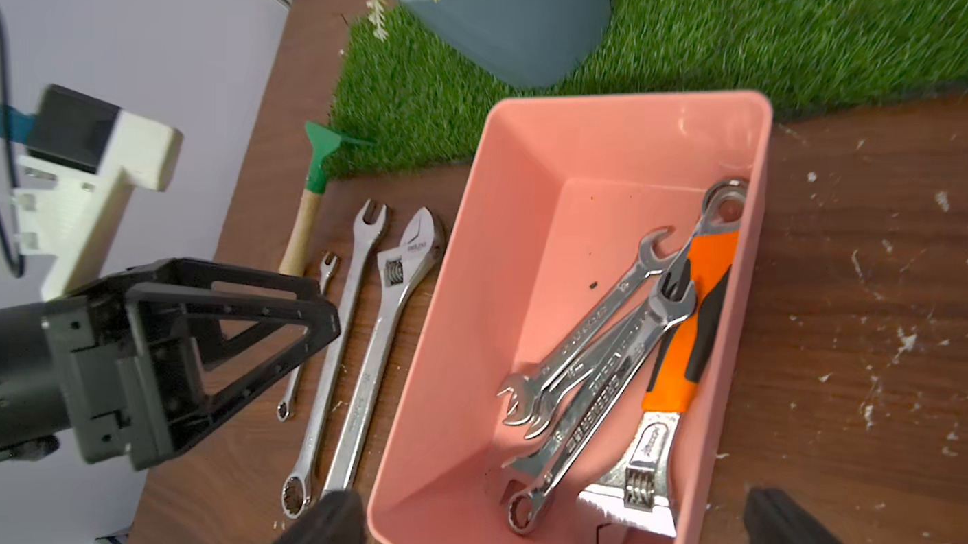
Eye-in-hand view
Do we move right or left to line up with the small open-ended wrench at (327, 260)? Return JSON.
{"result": "left"}
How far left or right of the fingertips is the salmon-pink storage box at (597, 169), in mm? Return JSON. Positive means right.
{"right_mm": 47}
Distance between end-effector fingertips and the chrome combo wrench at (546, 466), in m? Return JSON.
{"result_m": 0.19}
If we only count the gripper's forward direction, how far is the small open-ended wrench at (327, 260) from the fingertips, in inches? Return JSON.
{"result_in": 14}
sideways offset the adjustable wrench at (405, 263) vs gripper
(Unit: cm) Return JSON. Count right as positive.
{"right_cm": -10}
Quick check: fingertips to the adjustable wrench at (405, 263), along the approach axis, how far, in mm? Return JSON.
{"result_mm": 285}
